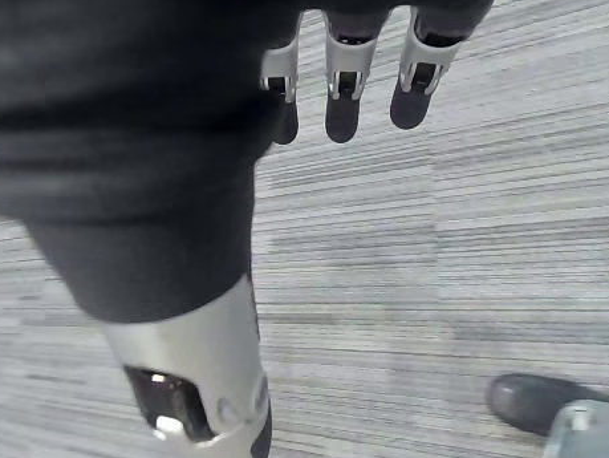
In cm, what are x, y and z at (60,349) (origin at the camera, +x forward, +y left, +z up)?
(93.2, 58.1, -28.7)

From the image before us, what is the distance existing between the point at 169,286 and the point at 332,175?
0.630m

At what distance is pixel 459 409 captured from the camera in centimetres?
52.3

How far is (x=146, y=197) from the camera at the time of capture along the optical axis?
56 millimetres

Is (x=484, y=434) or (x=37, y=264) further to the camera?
(x=37, y=264)

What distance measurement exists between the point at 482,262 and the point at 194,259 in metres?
0.547

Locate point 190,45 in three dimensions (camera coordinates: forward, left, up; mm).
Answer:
(49, 14, 22)

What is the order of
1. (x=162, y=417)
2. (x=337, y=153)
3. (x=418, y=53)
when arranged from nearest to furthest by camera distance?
(x=162, y=417) → (x=418, y=53) → (x=337, y=153)

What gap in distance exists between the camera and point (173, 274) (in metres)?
0.062

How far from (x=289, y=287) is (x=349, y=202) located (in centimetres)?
17.2

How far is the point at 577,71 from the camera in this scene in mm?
547

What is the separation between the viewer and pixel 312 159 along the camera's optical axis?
70.6 cm

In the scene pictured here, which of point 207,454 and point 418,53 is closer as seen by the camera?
point 207,454

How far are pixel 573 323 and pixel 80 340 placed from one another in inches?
37.17

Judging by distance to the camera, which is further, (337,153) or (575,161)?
(337,153)

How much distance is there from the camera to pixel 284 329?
65.9 cm

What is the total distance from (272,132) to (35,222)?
0.127ft

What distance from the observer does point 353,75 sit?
0.513 feet

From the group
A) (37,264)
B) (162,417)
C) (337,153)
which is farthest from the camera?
(37,264)

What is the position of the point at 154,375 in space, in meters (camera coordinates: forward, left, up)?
(0.068, 0.026, -0.025)

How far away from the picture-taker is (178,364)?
0.067 metres

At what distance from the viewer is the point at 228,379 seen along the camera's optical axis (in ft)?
0.240

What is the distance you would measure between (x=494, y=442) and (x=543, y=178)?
33.9cm
